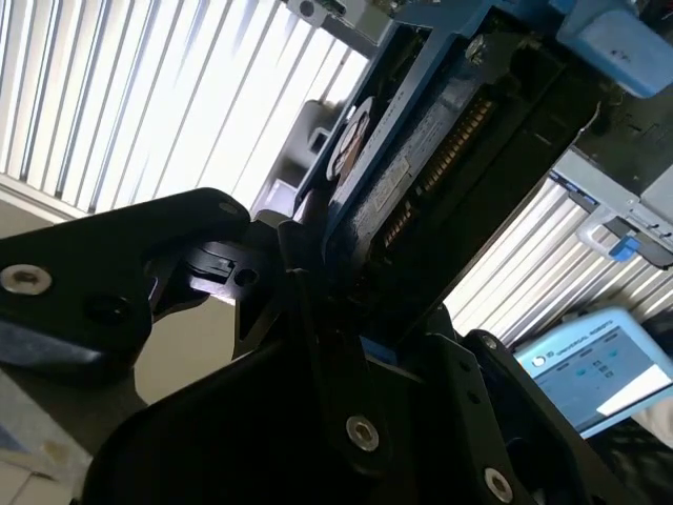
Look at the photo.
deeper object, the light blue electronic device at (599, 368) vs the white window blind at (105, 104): light blue electronic device
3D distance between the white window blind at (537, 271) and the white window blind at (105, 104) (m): 0.548
